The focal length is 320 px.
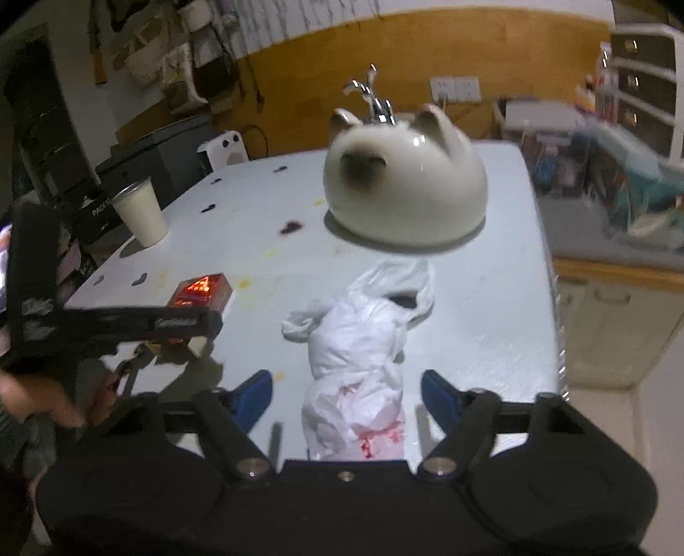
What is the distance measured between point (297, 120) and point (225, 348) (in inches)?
47.45

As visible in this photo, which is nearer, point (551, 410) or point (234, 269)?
point (551, 410)

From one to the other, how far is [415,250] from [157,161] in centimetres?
130.7

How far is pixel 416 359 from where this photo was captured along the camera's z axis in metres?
0.198

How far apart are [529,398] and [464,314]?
0.079m

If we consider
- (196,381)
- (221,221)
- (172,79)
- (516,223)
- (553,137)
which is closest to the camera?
(196,381)

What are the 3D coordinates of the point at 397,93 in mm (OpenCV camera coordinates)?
(172, -725, 956)

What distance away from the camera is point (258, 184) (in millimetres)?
537

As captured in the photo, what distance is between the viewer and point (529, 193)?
1.045 ft

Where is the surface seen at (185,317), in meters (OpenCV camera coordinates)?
(-0.099, 0.012, 0.174)

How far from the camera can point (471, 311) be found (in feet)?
0.708

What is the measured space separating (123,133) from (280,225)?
206.0 cm

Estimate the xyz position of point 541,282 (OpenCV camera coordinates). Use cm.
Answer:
(15.1, -1.2, 21.8)

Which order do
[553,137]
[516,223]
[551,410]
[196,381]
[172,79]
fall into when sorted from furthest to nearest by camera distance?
[172,79]
[553,137]
[516,223]
[196,381]
[551,410]

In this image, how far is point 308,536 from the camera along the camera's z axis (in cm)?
3.8

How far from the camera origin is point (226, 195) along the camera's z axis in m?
0.541

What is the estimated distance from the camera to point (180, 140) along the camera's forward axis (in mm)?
1128

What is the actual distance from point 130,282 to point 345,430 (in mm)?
426

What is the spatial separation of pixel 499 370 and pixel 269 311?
186mm

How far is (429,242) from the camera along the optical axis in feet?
0.891

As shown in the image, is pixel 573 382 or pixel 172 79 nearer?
pixel 573 382

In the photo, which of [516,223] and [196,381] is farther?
[516,223]

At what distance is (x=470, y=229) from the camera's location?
27.1 centimetres
